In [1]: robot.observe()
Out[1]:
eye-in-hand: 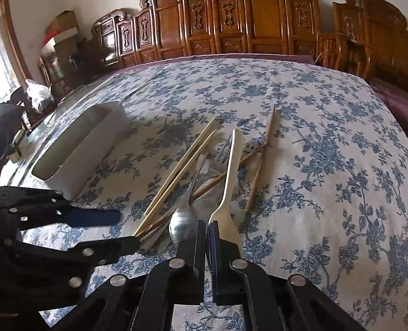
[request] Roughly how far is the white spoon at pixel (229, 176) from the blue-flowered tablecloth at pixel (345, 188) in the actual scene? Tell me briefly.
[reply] approx 14.3 cm
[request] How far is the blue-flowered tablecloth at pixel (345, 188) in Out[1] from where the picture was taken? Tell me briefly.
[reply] Roughly 17.0 cm.
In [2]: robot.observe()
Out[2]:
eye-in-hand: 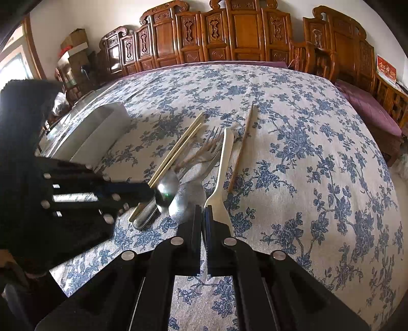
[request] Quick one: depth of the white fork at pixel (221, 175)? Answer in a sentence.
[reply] I'd say 15.3 cm.
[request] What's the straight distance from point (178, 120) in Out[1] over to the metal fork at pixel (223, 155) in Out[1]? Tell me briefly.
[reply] 12.9 cm or so.
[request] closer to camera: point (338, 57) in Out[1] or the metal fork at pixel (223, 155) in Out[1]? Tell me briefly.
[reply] the metal fork at pixel (223, 155) in Out[1]
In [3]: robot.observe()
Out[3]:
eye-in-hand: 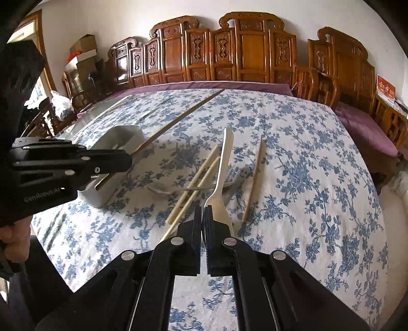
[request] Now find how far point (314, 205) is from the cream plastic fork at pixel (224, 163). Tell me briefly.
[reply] Estimated: 17.7 cm.
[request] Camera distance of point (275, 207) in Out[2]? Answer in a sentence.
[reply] It's about 15.5 cm away.
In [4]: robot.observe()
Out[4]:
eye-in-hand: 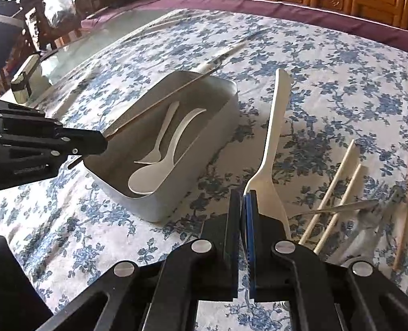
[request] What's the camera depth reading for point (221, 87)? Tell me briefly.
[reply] About 33.5 cm.
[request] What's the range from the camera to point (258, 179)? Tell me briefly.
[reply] Looks like 13.8 cm.
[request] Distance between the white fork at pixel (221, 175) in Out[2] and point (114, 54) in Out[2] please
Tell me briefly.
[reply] Somewhere around 195.0 cm.
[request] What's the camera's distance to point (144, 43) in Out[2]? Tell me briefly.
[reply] 104.1 cm from the camera.
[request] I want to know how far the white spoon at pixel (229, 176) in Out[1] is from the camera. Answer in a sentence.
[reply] The camera is 15.6 cm from the white spoon at pixel (229, 176) in Out[1].
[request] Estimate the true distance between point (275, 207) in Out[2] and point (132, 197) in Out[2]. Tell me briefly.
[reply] approx 14.6 cm
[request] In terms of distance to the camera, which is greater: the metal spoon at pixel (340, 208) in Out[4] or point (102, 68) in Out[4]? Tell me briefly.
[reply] Point (102, 68) in Out[4], by depth.
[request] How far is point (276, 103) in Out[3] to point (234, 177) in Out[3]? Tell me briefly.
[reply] Estimated: 37.5 cm.
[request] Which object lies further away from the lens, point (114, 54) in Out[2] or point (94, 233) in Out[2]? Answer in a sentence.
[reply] It's point (114, 54) in Out[2].
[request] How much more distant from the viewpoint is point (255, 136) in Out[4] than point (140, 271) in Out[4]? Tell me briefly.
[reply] by 24.8 cm
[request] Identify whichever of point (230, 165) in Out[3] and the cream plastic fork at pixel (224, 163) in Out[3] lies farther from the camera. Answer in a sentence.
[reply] It's point (230, 165) in Out[3].
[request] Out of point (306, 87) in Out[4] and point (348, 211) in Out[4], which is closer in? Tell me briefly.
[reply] Looks like point (348, 211) in Out[4].
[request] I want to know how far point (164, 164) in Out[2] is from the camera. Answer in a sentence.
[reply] It's 21.6 cm away.
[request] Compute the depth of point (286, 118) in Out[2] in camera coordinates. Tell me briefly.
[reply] Maybe 24.7 cm.
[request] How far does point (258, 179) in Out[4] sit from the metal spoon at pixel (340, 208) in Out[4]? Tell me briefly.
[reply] Estimated: 15.3 cm.
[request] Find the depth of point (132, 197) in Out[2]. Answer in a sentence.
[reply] That's 13.2 cm.
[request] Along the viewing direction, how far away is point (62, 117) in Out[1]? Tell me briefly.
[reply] Roughly 54.9 cm from the viewpoint.
